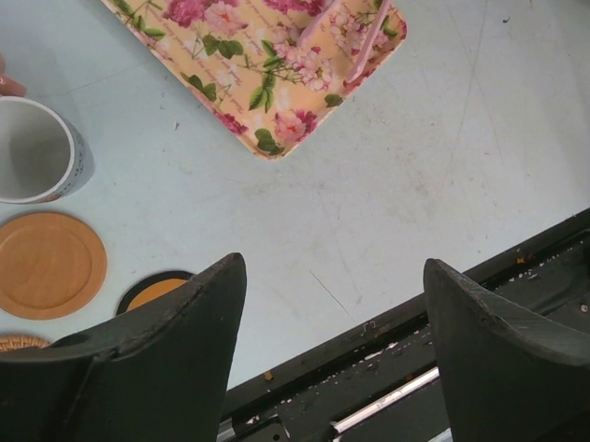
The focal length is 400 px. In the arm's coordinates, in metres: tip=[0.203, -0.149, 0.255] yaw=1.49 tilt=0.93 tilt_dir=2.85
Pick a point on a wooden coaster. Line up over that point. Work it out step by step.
Wooden coaster: pixel (44, 252)
Going straight down, the gripper lands at: (262, 242)
Error right in the picture ≈ -0.180 m
Error up in the picture ≈ -0.007 m
Picture right, in the arm's axes = (cos(yaw), sin(yaw)) = (cos(1.49), sin(1.49)) = (0.081, 0.997)
Picture up, in the arm's axes = (-sin(yaw), cos(yaw)) = (-0.997, 0.081)
Move = error right × picture right + error up × picture up = -0.180 × (0.081, 0.997) + (-0.007) × (-0.997, 0.081) = (-0.008, -0.180) m
New position = tip + move = (0.203, -0.149) + (-0.008, -0.180) = (0.195, -0.329) m
Distance to move = √((-0.008)² + (-0.180)²) = 0.180 m
Lined up before the move (within 0.02 m)? 0.180 ≥ 0.02, so no
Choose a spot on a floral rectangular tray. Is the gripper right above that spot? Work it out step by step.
Floral rectangular tray: pixel (220, 37)
Going straight down, the gripper lands at: (262, 242)
Error right in the picture ≈ -0.041 m
Error up in the picture ≈ 0.190 m
Picture right, in the arm's axes = (cos(yaw), sin(yaw)) = (cos(1.49), sin(1.49)) = (0.081, 0.997)
Picture up, in the arm's axes = (-sin(yaw), cos(yaw)) = (-0.997, 0.081)
Move = error right × picture right + error up × picture up = -0.041 × (0.081, 0.997) + 0.190 × (-0.997, 0.081) = (-0.193, -0.025) m
New position = tip + move = (0.203, -0.149) + (-0.193, -0.025) = (0.010, -0.174) m
Distance to move = √((-0.193)² + (-0.025)²) = 0.195 m
Lined up (within 0.02 m)? 0.195 ≥ 0.02, so no
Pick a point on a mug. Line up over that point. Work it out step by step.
Mug: pixel (19, 152)
Going straight down, the gripper lands at: (262, 242)
Error right in the picture ≈ -0.186 m
Error up in the picture ≈ 0.070 m
Picture right, in the arm's axes = (cos(yaw), sin(yaw)) = (cos(1.49), sin(1.49)) = (0.081, 0.997)
Picture up, in the arm's axes = (-sin(yaw), cos(yaw)) = (-0.997, 0.081)
Move = error right × picture right + error up × picture up = -0.186 × (0.081, 0.997) + 0.070 × (-0.997, 0.081) = (-0.085, -0.180) m
New position = tip + move = (0.203, -0.149) + (-0.085, -0.180) = (0.118, -0.329) m
Distance to move = √((-0.085)² + (-0.180)²) = 0.199 m
Lined up before the move (within 0.02 m)? 0.199 ≥ 0.02, so no
